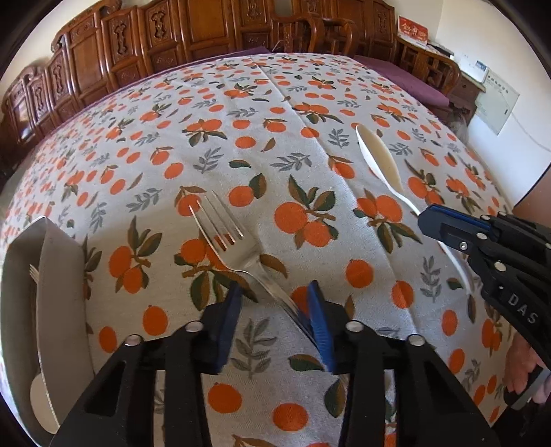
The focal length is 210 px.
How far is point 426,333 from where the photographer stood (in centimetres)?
11.1

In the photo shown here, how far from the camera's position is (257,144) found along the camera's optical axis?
7.77 inches

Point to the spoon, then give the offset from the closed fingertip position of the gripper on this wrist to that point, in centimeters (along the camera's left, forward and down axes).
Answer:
(377, 155), offset (-7.7, 0.6, -9.3)

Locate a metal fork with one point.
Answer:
(237, 254)

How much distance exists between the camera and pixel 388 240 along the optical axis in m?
0.15

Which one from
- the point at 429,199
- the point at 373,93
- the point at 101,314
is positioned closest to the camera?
the point at 101,314

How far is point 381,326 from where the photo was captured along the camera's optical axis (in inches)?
4.59

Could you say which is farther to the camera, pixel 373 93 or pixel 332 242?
pixel 373 93

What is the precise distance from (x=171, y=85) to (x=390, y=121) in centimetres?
40.6

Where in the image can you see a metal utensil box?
(59, 275)

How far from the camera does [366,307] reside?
0.12 meters

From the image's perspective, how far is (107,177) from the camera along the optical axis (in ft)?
0.60

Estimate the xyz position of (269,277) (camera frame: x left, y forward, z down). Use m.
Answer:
(0.004, 0.134, 0.028)

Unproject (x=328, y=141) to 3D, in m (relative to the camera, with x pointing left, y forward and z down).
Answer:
(-0.056, 0.202, -0.098)

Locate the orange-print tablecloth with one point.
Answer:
(275, 102)

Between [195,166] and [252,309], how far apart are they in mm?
138

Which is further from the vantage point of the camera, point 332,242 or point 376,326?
point 332,242

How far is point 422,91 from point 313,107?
2.697 ft

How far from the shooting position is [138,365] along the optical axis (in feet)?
0.17

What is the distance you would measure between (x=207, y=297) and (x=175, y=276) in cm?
2.9

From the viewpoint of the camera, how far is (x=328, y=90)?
27.2cm
